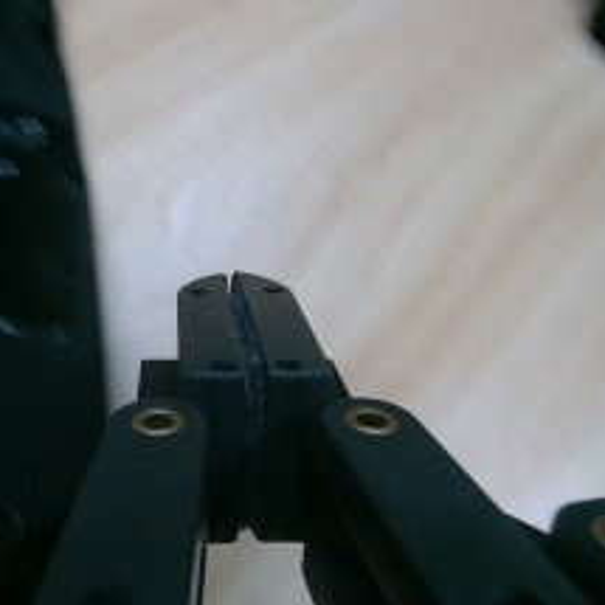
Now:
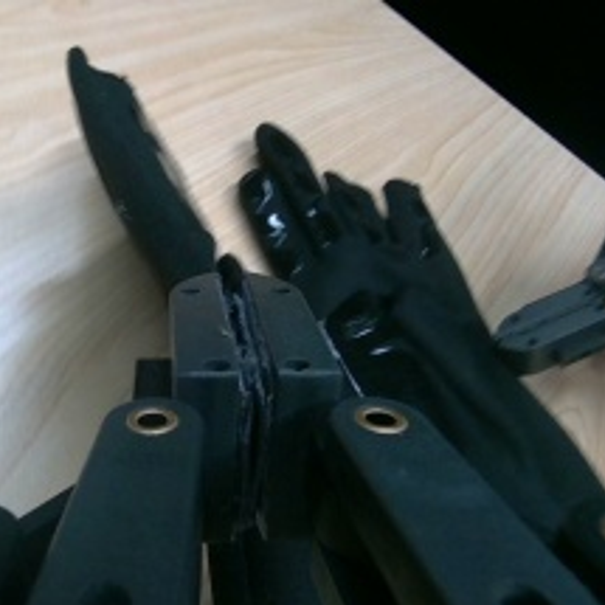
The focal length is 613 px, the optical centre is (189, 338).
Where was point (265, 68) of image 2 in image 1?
out of view
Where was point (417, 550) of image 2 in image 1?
on the gripper
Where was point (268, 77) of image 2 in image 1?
out of view
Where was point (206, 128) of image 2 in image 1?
out of view
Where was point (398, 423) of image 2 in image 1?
on the gripper
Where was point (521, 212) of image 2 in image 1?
out of view
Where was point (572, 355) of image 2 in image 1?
out of view
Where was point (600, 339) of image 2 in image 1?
out of view
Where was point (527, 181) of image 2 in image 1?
out of view
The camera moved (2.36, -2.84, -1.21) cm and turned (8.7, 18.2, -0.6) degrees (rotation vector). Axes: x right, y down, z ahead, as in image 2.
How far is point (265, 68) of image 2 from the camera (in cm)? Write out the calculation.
Same point in image 1: out of view, so can't triangulate
Depth by eye ≈ 33.0 cm
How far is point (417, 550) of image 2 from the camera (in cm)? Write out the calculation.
Same point in image 1: it moves with the camera, so can't triangulate
Depth by eye ≈ 5.6 cm
